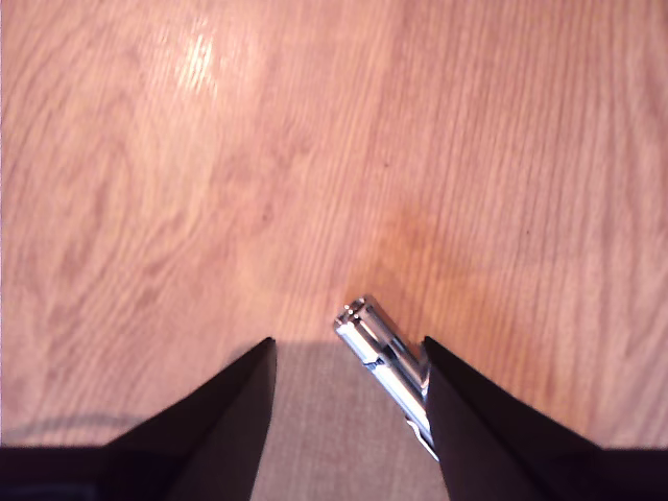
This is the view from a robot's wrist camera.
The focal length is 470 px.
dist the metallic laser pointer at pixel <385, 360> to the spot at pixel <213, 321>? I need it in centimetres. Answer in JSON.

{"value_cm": 5.8}

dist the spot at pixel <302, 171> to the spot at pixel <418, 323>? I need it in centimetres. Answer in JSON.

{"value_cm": 6.5}

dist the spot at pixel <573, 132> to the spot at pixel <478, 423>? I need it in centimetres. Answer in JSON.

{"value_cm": 11.9}

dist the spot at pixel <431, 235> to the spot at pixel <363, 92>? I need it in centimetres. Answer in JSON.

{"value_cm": 5.3}

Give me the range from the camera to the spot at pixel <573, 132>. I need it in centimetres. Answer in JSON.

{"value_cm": 16.6}

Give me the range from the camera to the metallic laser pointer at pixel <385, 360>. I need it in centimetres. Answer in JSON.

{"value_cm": 14.8}

